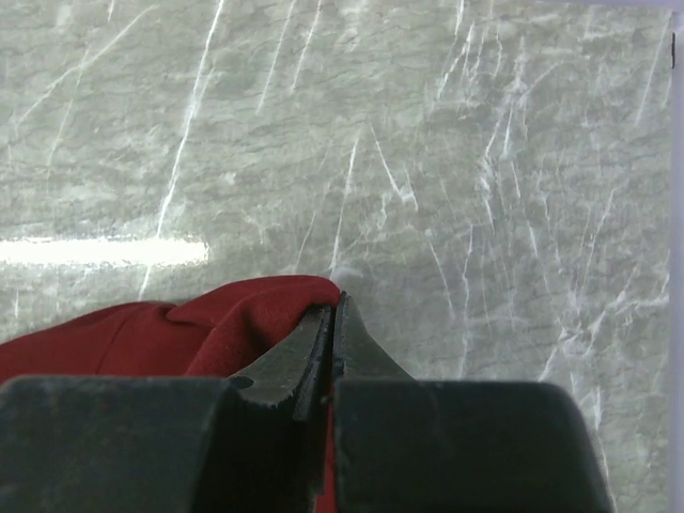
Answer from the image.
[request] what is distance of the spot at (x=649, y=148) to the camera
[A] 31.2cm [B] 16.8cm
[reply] A
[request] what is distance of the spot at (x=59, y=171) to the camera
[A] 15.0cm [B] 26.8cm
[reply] B
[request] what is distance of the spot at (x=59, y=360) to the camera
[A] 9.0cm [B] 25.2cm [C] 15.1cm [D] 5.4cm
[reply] B
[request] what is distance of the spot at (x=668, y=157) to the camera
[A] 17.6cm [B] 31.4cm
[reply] B
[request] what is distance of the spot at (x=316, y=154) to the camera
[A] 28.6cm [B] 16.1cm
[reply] A
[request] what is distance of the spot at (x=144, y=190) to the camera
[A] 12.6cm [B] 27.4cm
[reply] B
